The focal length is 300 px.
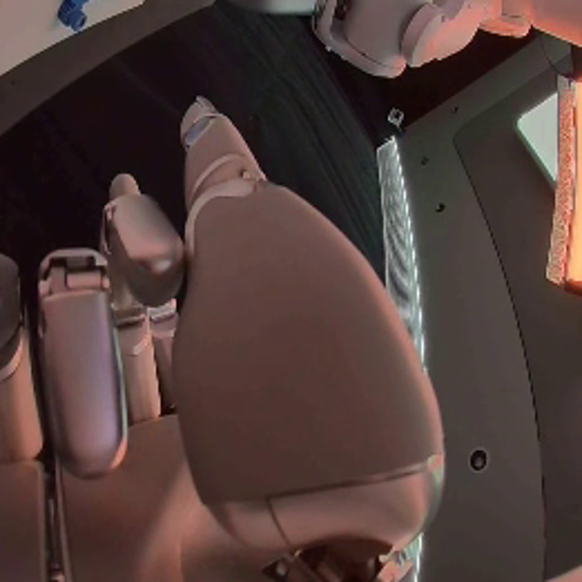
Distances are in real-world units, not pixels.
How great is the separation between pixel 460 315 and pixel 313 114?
129.9cm

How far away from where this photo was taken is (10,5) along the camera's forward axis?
9.8 centimetres

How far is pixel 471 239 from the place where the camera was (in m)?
1.79

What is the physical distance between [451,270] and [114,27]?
6.372ft

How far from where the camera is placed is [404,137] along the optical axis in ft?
9.26

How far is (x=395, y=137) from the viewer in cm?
292.1

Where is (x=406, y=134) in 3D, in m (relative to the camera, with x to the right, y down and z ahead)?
(1.221, -1.191, 2.818)

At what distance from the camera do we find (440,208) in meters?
2.08

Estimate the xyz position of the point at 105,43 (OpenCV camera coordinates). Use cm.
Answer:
(-23.7, -26.8, 29.1)

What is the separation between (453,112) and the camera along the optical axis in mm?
2511

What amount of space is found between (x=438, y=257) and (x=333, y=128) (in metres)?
1.01

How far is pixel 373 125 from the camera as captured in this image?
2903mm

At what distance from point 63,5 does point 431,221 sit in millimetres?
2273

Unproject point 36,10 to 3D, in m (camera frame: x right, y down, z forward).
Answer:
(-0.182, -0.169, 0.126)

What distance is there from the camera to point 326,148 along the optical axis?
72.32 inches

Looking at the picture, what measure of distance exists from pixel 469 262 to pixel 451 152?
97.1cm

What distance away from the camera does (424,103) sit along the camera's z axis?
2.77 m
